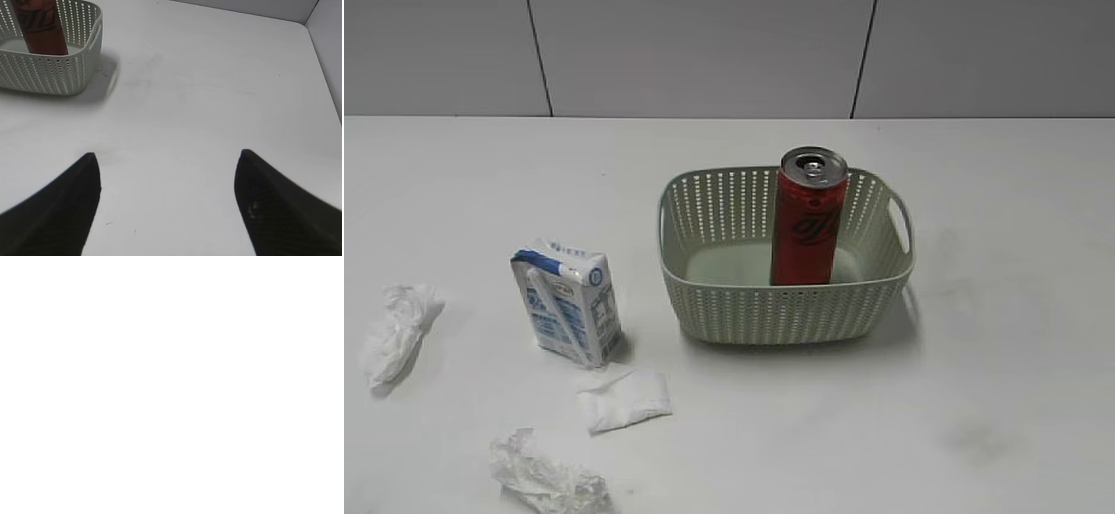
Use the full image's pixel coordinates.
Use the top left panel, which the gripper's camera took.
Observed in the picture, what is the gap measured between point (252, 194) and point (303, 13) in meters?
0.672

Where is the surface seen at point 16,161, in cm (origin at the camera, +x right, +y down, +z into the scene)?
(-20.2, 5.7, 34.3)

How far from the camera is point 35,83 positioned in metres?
0.388

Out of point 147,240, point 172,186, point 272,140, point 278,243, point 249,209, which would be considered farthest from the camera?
point 272,140

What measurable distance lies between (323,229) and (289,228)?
0.043 feet

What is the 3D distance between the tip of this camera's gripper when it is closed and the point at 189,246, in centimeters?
21.1

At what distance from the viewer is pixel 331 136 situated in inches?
16.39

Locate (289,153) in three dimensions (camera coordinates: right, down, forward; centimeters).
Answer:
(17.3, 5.2, 38.8)

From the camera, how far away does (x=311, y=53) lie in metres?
0.558

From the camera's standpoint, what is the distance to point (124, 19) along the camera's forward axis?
58.3 centimetres

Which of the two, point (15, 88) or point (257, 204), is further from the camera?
point (15, 88)

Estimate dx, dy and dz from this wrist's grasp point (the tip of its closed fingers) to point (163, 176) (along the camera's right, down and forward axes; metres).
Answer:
(-0.010, 0.052, 0.227)

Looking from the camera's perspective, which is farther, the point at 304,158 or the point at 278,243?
the point at 304,158

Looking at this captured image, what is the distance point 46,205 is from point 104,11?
597mm

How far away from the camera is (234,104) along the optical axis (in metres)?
0.444

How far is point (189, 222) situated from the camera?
312 mm

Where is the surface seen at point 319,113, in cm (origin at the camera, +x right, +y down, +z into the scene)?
(25.0, -0.9, 44.8)

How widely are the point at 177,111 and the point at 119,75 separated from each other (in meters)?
0.129

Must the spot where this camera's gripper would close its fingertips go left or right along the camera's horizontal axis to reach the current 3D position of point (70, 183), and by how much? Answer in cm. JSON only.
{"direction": "left", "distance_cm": 3.3}

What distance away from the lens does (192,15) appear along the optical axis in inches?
24.32

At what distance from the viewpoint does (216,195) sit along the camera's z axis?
1.105 ft

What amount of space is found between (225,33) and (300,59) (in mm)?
167

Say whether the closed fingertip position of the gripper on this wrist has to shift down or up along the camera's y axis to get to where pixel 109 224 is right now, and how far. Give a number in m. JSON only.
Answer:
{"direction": "down", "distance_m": 0.097}

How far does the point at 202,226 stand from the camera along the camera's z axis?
0.311 meters

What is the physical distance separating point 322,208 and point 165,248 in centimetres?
25.2

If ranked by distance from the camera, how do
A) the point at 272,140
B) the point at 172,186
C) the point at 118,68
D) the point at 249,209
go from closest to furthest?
the point at 249,209 → the point at 172,186 → the point at 272,140 → the point at 118,68

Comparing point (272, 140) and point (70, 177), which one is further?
point (272, 140)
